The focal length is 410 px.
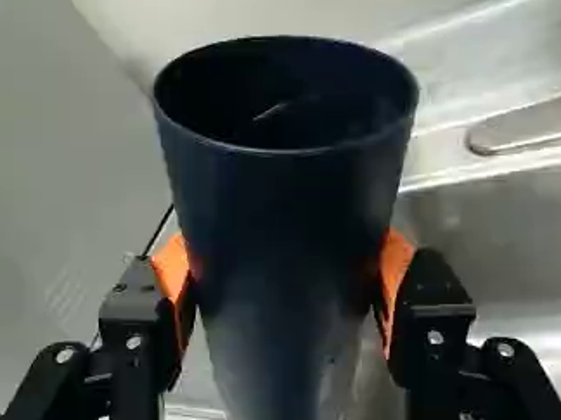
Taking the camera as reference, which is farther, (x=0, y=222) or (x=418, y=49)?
(x=418, y=49)

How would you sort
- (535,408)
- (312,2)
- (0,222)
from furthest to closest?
(312,2)
(0,222)
(535,408)

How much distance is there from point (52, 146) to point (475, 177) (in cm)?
40.1

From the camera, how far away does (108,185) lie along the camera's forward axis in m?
0.45

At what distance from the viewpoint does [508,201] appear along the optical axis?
0.38m

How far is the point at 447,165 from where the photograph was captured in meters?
0.40

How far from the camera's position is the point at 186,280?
0.507ft

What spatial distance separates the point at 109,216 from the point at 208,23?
0.26 m

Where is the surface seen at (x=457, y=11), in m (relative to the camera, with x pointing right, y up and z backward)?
(0.182, 0.204, -0.402)

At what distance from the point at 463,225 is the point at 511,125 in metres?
0.10

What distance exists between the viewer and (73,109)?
1.374ft

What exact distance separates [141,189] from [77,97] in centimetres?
12.4

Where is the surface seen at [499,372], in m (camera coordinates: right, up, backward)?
(0.060, -0.044, -0.120)

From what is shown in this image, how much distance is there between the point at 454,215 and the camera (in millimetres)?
403

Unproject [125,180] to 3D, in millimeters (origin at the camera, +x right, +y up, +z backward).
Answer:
(-176, 35, -469)

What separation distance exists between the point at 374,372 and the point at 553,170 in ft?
0.76

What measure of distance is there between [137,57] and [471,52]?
1.379ft

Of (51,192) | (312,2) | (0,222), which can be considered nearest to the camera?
(0,222)

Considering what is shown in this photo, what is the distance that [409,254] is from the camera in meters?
0.15

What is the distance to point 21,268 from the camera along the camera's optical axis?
364 millimetres

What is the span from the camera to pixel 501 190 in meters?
0.37

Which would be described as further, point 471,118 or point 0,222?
point 471,118

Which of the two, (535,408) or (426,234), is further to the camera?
(426,234)
